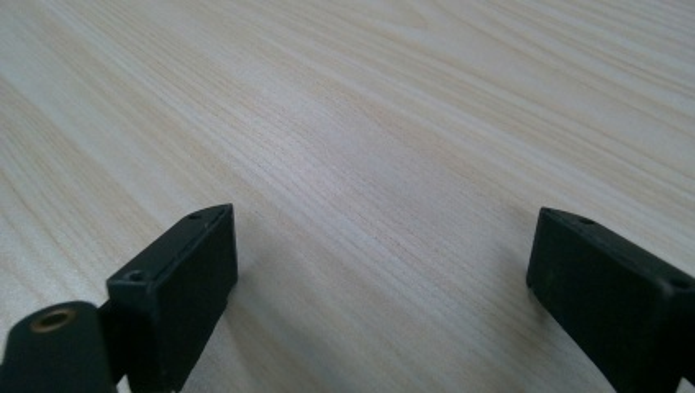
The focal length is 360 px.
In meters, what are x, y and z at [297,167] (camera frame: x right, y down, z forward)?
(-0.016, -0.009, 0.119)

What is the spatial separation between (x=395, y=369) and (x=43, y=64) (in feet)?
0.57

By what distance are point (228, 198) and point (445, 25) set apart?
0.386 feet

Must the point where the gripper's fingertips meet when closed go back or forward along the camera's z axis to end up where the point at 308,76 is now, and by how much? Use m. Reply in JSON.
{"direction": "forward", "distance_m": 0.027}

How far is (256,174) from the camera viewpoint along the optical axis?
0.12 metres

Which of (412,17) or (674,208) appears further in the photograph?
(412,17)

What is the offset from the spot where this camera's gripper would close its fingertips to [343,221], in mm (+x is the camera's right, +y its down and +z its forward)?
(-10, 1, -2)

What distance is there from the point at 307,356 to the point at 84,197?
88mm

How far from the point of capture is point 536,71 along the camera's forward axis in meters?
0.14

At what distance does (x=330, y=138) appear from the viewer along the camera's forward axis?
125 mm

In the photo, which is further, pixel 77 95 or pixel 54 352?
pixel 77 95

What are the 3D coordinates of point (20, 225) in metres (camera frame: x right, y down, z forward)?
(-0.101, 0.009, 0.109)

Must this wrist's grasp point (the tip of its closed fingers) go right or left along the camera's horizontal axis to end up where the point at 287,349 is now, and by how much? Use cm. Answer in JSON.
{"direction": "left", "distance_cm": 2.4}

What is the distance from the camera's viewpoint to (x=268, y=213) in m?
0.11

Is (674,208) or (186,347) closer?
(186,347)

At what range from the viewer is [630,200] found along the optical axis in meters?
0.11

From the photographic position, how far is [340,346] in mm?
93

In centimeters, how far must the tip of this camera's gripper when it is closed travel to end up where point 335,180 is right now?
1.8

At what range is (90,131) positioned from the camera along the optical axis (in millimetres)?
127

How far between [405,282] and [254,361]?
4.5 centimetres

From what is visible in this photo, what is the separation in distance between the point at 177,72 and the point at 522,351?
152 mm

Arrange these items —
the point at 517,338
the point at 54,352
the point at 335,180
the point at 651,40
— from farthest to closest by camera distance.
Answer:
the point at 651,40
the point at 335,180
the point at 517,338
the point at 54,352

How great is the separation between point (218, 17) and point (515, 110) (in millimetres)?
131

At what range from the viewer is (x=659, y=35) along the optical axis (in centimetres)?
15.1

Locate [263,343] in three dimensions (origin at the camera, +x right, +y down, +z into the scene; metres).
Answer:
(-0.022, 0.039, 0.093)

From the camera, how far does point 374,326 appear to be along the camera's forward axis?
0.313 ft

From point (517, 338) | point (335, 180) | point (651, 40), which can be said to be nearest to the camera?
point (517, 338)
